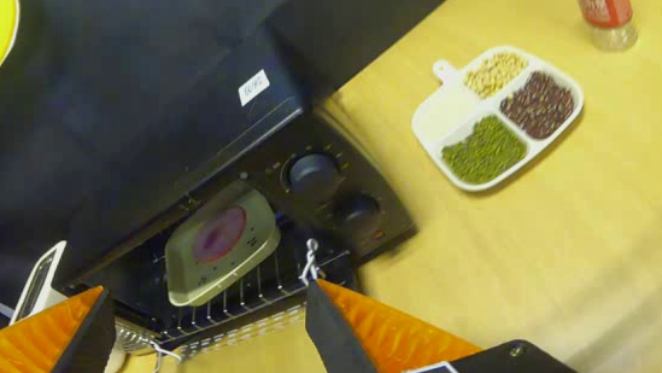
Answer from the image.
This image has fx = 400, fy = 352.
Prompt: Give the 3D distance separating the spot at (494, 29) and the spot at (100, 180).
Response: 26.8 inches.

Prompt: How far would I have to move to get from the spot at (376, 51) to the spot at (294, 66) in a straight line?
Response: 11.3 inches.

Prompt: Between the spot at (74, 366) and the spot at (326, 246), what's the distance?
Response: 10.0 inches.

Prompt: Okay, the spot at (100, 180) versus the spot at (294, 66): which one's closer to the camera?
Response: The spot at (294, 66).

